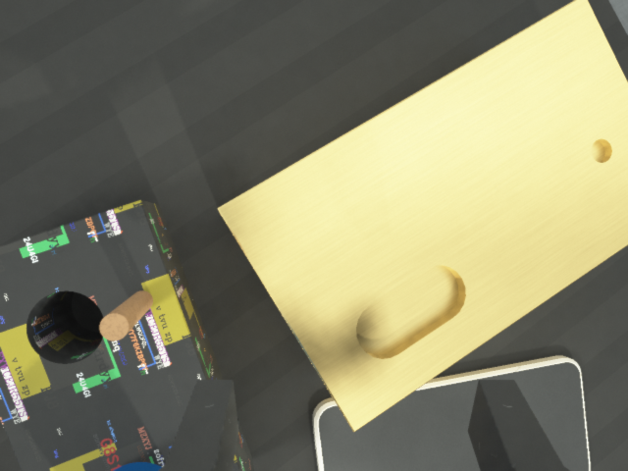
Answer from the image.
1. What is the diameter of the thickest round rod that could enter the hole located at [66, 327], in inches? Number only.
1.1
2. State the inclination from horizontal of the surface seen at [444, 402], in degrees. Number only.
0
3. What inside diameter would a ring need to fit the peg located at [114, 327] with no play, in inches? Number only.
0.3
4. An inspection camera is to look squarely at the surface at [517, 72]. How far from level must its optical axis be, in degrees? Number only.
90
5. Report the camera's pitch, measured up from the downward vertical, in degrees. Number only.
10
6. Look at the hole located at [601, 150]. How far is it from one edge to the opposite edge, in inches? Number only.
0.4
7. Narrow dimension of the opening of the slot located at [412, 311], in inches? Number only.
0.9
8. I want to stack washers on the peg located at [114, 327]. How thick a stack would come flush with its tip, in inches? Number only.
1.9
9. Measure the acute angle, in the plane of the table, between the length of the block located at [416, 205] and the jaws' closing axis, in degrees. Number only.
31
